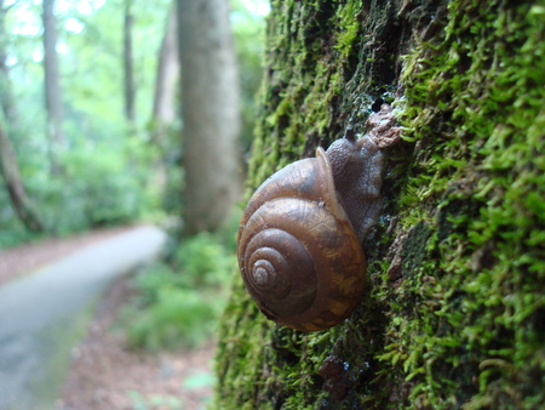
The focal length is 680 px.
**I'd like the distance from the camera to the snail shell at pixel x=304, y=245.
(1) 0.101 m (2) 0.060 m**
1

**Calculate the distance from the snail shell at pixel x=304, y=245 to the spot at pixel x=471, y=114.
(1) 0.031 m (2) 0.049 m (3) 0.079 m (4) 0.019 m**
1

**Depth of the spot at pixel x=471, y=114 from the viewer?
(1) 0.097 m (2) 0.150 m**
1

